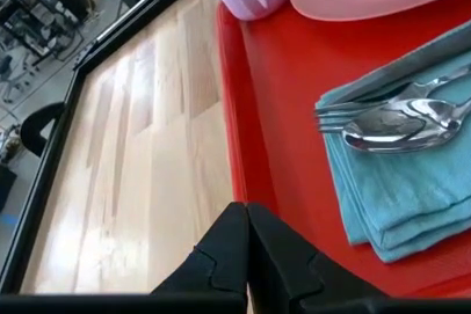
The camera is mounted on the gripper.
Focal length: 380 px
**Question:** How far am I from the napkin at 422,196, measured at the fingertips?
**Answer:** 0.11 meters.

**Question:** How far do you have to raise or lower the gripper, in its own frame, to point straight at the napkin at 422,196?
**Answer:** 0.02 meters down.

